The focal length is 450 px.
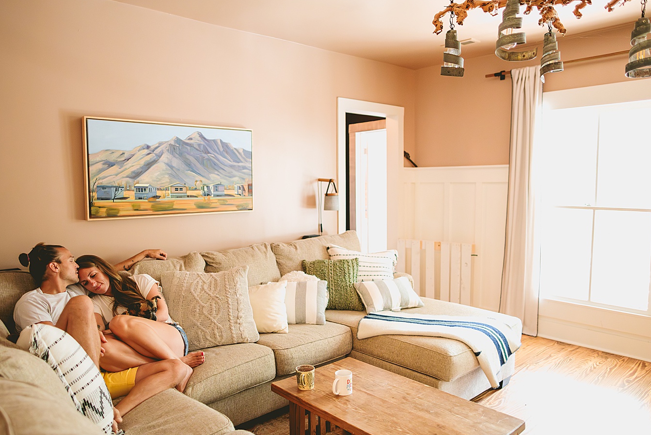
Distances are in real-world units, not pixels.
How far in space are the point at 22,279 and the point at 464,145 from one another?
3945 mm

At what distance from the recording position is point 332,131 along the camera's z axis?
4311 mm

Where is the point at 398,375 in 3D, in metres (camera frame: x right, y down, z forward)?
(0.40, 0.86, 2.48)

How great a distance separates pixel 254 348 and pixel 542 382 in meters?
2.05

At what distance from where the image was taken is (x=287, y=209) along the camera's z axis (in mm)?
4005

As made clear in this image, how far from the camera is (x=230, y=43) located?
11.6 ft

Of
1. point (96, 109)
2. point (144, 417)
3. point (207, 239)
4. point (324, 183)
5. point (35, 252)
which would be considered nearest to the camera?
point (144, 417)

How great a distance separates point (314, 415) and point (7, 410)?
1.71 meters

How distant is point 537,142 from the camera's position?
4.04m

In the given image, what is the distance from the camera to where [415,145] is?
5127mm

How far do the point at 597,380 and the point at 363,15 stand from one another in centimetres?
309

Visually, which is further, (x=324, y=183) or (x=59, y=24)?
(x=324, y=183)

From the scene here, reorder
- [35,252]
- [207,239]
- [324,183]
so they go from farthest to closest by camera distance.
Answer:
1. [324,183]
2. [207,239]
3. [35,252]

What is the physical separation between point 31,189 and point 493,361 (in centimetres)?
297

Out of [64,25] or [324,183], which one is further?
[324,183]

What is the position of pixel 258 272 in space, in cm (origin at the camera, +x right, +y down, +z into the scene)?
(-49, 40, 327)

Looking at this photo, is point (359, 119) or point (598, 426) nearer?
point (598, 426)

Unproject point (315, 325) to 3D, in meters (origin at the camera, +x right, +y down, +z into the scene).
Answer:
(-0.07, 0.73, 3.08)

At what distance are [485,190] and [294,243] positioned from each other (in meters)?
2.02

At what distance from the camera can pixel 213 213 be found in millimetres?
3495

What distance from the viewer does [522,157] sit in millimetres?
4129

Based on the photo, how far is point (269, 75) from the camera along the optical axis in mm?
3809

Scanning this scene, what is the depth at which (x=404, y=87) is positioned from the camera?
16.3 ft
